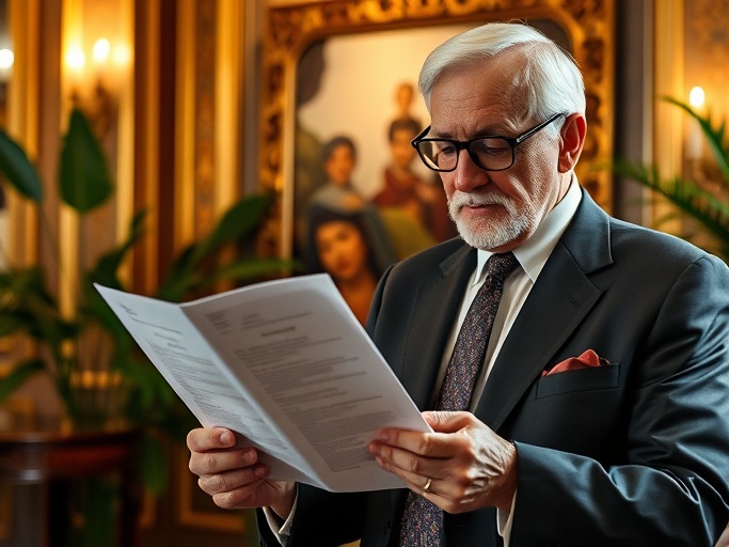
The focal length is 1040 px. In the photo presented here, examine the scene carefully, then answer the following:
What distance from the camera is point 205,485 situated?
1.80 metres

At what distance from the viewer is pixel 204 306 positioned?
4.46ft

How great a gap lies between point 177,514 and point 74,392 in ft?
3.07

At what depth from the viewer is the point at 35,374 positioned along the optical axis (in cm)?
534

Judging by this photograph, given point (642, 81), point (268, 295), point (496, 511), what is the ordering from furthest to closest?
point (642, 81), point (496, 511), point (268, 295)

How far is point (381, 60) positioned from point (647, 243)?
325 cm

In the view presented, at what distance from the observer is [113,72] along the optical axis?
5.39 metres

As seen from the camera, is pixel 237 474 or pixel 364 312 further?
pixel 364 312

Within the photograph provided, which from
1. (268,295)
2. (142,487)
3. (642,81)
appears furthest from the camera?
(142,487)

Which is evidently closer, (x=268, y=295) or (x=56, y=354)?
(x=268, y=295)

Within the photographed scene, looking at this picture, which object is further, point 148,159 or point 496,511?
point 148,159

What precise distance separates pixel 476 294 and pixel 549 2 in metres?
2.78

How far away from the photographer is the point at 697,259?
1.76 meters

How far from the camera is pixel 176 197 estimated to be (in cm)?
550

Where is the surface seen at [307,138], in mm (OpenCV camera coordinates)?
(-277, -662, 5115)

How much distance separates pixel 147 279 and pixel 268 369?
4.09m

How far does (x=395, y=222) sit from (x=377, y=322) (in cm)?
269

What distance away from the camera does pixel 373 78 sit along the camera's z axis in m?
4.94

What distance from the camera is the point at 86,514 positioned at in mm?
5011

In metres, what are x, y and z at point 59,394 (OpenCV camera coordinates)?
(-1.54, 0.61, 5.30)

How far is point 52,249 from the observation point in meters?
5.44

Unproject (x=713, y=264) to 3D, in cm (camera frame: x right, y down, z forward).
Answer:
(60, -2, 177)

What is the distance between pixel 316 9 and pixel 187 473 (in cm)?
248
